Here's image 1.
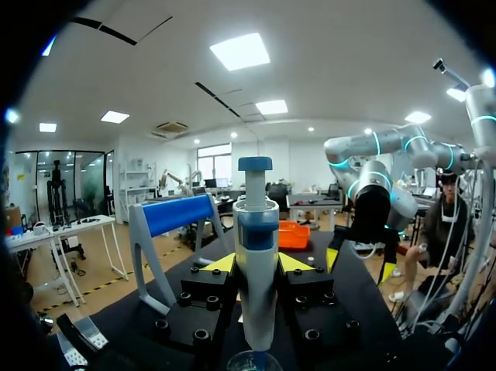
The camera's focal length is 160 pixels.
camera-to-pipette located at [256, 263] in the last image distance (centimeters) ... 7
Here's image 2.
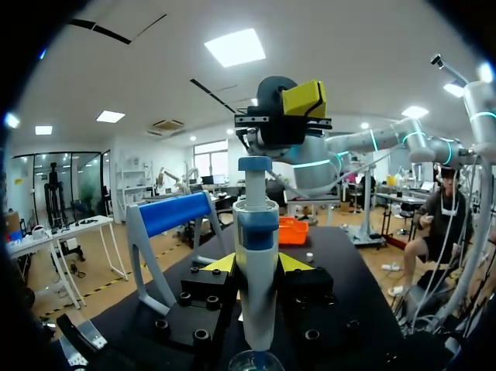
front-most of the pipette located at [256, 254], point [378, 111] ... pipette located at [256, 254]
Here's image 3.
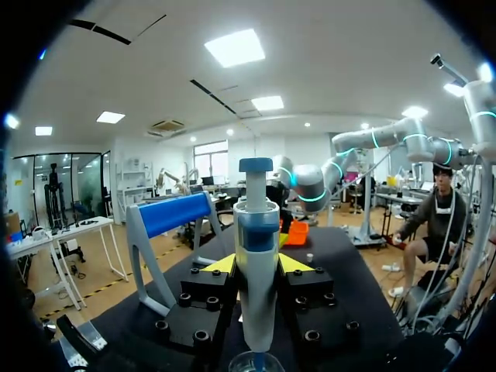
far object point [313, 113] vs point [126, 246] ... point [313, 113]
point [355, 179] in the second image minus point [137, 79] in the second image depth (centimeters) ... 330
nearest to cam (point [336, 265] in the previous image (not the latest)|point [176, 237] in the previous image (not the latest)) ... point [336, 265] in the previous image (not the latest)
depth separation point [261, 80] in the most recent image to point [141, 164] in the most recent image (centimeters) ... 188
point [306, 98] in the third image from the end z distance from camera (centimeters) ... 270
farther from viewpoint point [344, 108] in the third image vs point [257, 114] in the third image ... point [257, 114] in the third image
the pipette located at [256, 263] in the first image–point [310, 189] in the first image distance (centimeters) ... 438
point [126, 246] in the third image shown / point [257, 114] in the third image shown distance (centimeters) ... 411
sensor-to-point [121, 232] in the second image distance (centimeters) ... 274
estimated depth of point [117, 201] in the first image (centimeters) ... 349
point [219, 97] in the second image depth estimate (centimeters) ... 272
